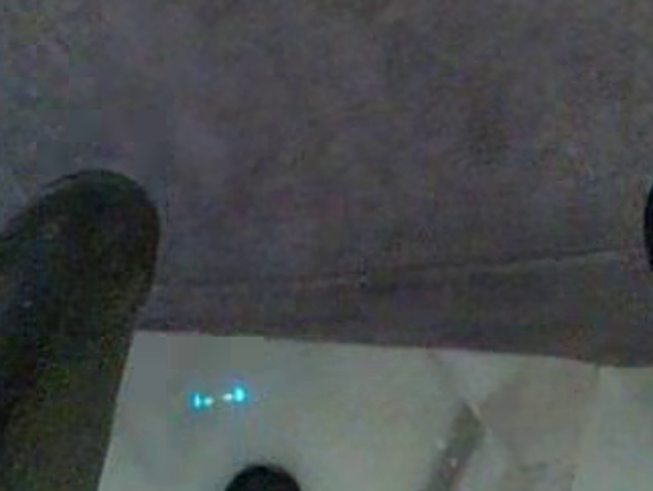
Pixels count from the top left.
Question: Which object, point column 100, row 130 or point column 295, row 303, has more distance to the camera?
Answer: point column 295, row 303

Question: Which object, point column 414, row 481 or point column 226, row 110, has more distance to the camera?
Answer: point column 414, row 481

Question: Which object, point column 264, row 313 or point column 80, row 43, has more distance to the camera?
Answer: point column 264, row 313

